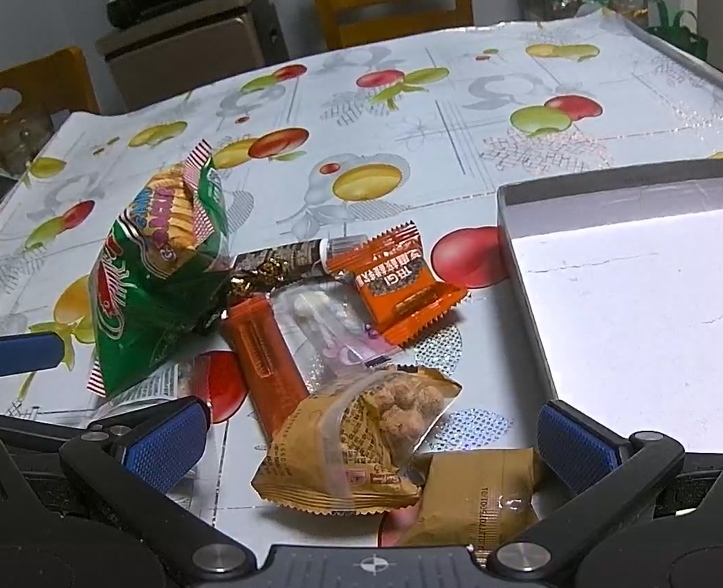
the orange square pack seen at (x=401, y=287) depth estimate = 27 cm
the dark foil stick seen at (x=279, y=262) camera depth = 31 cm
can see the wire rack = No
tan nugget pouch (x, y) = (x=355, y=446)
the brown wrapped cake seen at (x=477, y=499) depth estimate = 17 cm
